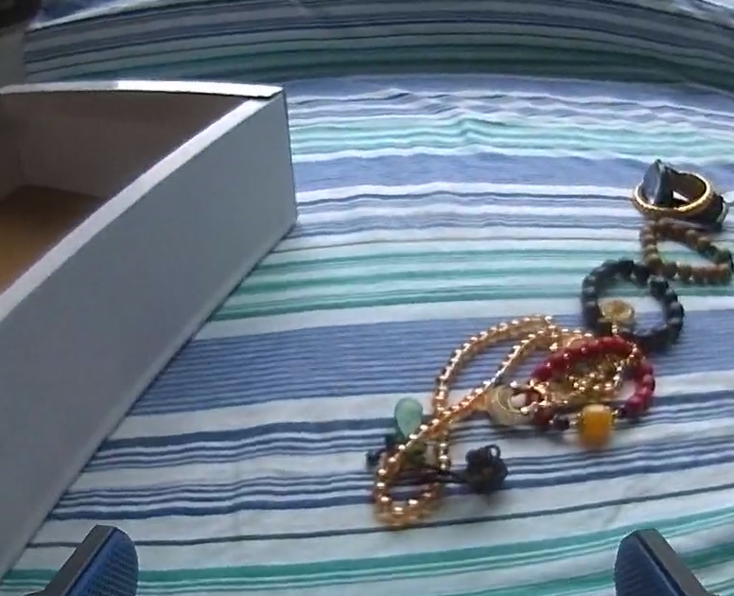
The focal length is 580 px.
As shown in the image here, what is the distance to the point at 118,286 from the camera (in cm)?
25.6

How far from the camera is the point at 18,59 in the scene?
0.608 m

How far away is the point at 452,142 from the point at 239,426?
332 mm

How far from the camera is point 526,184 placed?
0.444 metres

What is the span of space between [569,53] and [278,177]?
0.465 metres

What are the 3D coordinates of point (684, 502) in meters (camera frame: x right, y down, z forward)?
(0.149, 0.092, 0.232)

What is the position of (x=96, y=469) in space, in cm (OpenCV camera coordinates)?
(-13.3, 8.1, 25.5)

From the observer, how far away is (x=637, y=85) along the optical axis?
0.636 metres

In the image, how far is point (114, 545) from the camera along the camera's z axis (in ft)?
0.315

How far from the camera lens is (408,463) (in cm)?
25.1

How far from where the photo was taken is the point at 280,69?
0.631 meters

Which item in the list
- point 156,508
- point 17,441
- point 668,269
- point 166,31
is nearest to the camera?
point 17,441

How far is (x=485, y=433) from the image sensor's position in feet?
0.877

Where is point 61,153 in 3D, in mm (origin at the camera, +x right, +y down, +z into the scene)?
(-258, -129, 438)

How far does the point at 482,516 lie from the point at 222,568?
0.372 ft

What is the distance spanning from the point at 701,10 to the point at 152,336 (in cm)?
75.3

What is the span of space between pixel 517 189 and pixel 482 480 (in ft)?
0.869

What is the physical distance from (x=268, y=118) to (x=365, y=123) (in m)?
0.213

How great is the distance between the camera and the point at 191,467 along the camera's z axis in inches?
10.07

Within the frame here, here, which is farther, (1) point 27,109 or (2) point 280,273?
(1) point 27,109

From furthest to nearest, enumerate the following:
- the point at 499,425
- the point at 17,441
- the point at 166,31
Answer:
the point at 166,31 → the point at 499,425 → the point at 17,441

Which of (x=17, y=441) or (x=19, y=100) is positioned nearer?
(x=17, y=441)

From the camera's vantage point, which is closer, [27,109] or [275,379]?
[275,379]
